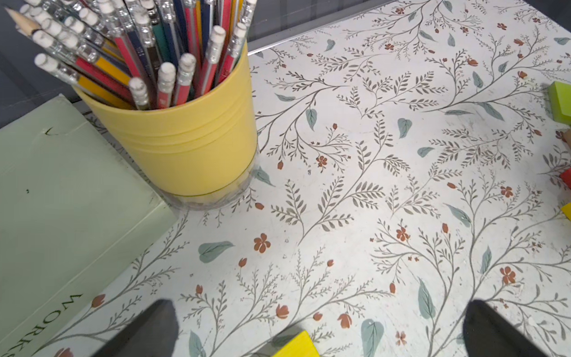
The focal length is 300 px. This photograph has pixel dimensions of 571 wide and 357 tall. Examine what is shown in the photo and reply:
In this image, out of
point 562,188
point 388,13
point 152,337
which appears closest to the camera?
point 152,337

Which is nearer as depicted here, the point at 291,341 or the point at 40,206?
the point at 291,341

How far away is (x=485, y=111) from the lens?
375 mm

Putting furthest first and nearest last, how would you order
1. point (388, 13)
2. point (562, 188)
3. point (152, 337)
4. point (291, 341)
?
point (388, 13) → point (562, 188) → point (291, 341) → point (152, 337)

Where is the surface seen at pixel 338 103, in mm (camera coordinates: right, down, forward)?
(71, -93, 385)

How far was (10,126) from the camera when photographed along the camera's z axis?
0.321 metres

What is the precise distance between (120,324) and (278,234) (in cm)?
14.7

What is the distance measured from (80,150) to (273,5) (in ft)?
1.012

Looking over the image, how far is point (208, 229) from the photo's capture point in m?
0.318

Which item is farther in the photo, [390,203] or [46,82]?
[46,82]

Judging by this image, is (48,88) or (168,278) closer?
(168,278)

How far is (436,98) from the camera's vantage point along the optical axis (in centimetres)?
38.6

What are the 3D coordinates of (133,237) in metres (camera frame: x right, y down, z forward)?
(-0.130, 0.045, 0.286)

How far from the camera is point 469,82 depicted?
39.9cm

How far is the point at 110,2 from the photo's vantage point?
163 mm

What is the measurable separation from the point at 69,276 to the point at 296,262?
18.2cm

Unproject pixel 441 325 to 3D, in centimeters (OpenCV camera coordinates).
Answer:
(14.1, 12.2, 27.3)

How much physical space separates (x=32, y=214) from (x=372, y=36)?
0.448 meters

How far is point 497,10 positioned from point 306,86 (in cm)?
38.8

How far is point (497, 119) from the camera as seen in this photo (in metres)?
0.369

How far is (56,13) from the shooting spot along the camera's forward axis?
0.176m

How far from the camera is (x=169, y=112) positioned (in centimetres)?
18.7

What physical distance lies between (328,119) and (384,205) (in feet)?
0.402
